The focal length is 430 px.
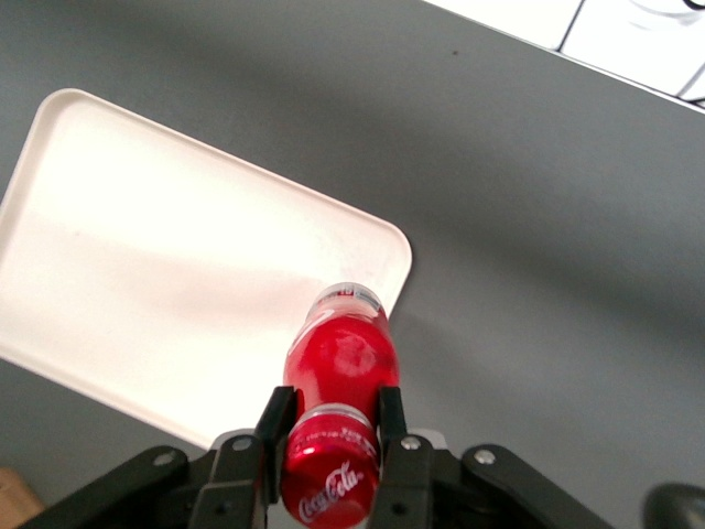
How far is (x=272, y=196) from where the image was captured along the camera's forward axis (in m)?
0.40

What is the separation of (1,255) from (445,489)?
0.48 metres

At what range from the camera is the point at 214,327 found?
0.41 m

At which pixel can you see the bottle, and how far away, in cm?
(339, 365), 14.5 cm

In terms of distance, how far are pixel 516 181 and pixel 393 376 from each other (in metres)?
0.30

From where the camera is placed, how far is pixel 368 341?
0.16m

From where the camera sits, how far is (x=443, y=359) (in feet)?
1.33

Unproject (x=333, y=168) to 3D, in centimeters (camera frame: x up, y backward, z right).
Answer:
(9.1, -40.0, -2.3)

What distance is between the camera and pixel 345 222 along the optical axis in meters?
0.40

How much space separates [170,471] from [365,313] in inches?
3.67

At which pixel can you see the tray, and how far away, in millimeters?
[165,276], 406 millimeters

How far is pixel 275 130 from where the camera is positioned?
1.310ft

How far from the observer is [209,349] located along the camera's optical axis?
1.339 ft

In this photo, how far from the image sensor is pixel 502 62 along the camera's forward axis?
39.3 centimetres

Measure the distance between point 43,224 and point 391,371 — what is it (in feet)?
1.34

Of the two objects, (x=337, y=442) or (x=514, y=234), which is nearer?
(x=337, y=442)

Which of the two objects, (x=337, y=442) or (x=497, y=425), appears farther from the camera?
(x=497, y=425)

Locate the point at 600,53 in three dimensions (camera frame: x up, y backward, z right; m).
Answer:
(0.195, -0.387, 0.224)
